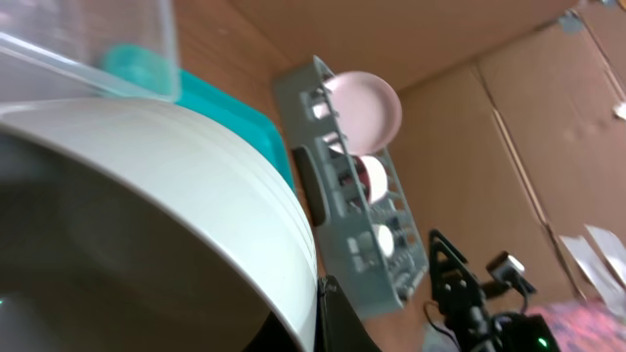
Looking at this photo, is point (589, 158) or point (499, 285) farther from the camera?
point (589, 158)

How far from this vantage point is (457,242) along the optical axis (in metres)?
1.002

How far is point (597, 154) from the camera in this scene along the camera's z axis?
88.2 cm

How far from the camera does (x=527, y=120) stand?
0.967 meters

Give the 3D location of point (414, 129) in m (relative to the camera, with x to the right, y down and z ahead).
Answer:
(0.351, -0.165, 1.113)

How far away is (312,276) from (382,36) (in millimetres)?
856

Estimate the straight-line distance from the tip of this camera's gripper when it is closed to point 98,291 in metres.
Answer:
0.086

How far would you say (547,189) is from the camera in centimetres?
91.9

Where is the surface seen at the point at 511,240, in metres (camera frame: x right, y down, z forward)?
(0.587, 0.189, 0.938)

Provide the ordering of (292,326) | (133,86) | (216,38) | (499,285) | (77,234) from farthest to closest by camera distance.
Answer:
(216,38), (499,285), (133,86), (77,234), (292,326)

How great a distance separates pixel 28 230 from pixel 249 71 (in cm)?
50.6

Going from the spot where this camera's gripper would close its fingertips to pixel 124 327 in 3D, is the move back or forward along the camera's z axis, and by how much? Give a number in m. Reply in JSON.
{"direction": "forward", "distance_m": 0.026}

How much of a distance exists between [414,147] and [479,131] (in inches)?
8.23

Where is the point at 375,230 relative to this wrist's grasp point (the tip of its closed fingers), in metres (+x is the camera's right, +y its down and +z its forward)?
(0.103, 0.056, 0.436)

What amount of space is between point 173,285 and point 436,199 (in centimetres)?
102.9

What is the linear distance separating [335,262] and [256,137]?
24.8 centimetres

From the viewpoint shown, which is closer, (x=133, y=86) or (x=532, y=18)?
(x=133, y=86)

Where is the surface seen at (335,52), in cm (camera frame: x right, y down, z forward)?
(5.5, -32.7, 83.3)

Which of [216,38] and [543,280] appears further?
[543,280]

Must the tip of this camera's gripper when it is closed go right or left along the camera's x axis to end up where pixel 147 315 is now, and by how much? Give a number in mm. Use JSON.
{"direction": "left", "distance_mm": 66}

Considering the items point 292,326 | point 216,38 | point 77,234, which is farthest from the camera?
point 216,38

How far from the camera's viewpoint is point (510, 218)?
94.8 centimetres

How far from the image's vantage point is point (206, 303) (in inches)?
4.92

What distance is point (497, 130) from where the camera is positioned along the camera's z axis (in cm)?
99.9

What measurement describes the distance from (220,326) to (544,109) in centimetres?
113.8

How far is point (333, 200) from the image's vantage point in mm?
561

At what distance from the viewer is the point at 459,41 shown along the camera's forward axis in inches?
36.78
